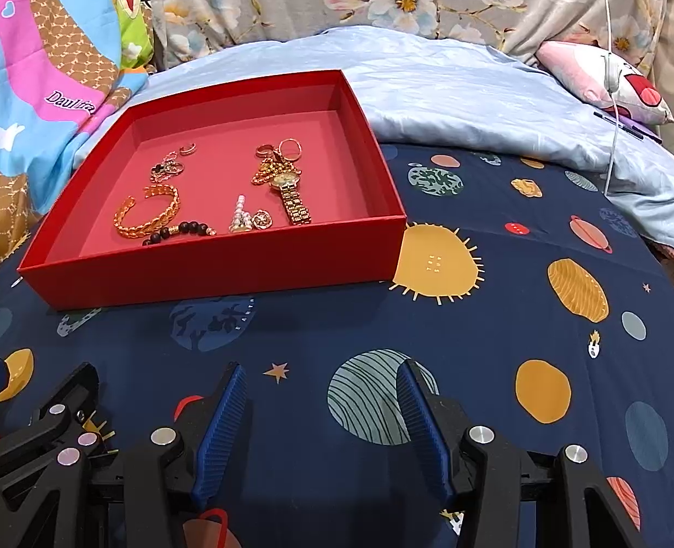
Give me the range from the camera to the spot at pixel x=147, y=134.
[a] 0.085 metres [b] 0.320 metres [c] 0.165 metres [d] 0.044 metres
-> [b] 0.320 metres
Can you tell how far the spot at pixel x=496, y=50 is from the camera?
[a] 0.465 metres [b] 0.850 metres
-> [b] 0.850 metres
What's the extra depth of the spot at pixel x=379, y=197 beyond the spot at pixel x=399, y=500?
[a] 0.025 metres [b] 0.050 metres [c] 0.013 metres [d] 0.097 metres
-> [d] 0.097 metres
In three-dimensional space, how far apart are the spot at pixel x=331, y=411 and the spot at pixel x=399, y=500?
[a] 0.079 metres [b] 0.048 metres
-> [b] 0.048 metres
